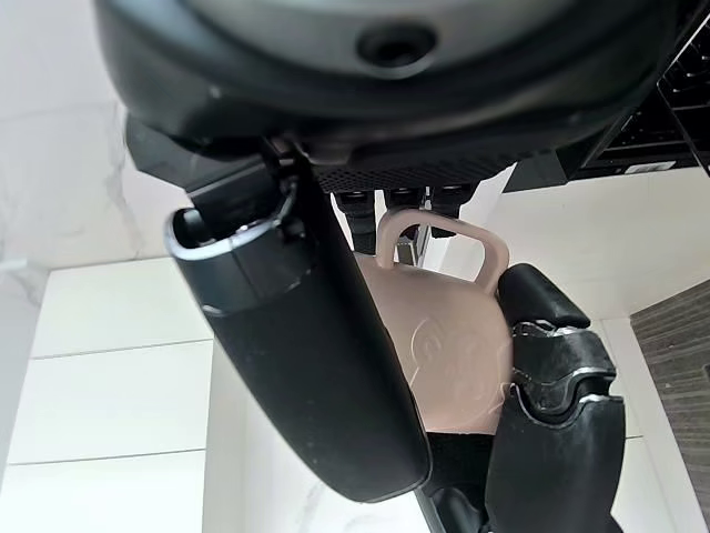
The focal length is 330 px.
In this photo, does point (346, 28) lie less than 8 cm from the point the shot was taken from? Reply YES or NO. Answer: YES
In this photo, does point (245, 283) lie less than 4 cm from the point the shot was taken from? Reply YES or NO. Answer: NO
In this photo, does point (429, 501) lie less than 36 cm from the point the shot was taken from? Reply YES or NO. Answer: YES
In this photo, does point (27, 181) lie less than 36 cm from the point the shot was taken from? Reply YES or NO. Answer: NO
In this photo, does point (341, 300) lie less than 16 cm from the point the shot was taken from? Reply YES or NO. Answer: YES
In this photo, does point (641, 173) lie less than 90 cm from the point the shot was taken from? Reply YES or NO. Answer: YES
